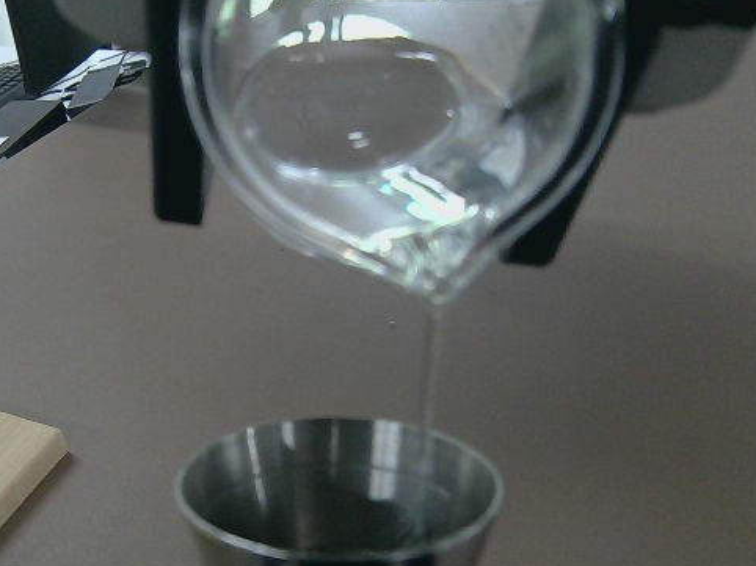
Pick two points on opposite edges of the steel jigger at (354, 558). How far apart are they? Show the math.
Actual span ≈ 4.3 cm
Opposite edges: (204, 558), (479, 558)
Apparent span = 479 - 204 = 275 px
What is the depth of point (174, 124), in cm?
10.2
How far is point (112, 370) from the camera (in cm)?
45.2
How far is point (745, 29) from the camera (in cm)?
8.6
